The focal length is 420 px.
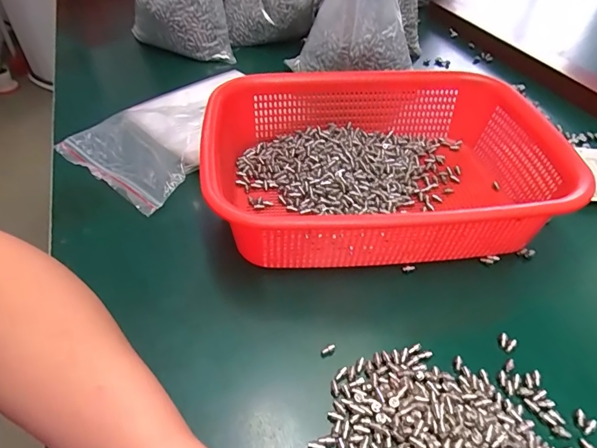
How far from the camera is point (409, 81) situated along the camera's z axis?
42.6 cm

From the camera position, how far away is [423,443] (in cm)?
23.5

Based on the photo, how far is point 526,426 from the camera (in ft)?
0.814

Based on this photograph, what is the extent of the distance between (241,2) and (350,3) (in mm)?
214

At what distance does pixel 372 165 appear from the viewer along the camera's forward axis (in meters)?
0.400

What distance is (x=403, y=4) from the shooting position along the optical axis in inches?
22.21

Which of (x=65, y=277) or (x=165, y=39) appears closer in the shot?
(x=65, y=277)

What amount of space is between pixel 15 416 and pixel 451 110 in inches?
17.31

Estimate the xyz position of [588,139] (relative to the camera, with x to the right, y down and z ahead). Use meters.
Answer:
(0.319, -0.092, 0.468)

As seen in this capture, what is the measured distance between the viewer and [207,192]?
0.929 ft

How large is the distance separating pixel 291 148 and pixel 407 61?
202mm

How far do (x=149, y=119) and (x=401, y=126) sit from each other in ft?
0.885

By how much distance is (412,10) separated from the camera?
1.900 feet

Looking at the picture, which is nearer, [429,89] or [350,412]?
[350,412]

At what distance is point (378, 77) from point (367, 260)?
0.198m

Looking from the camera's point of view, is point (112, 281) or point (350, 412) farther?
point (112, 281)

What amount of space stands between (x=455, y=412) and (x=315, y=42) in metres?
0.424

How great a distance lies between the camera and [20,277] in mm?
255

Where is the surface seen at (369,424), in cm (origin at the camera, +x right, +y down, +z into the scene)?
(4.2, 11.9, 24.8)

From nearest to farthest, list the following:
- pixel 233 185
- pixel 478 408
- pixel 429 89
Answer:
1. pixel 478 408
2. pixel 233 185
3. pixel 429 89

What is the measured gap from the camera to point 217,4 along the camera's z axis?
581 millimetres

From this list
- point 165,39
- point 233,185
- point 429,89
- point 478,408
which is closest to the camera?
point 478,408

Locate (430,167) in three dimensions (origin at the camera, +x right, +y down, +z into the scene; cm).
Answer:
(13.0, -5.6, 41.9)
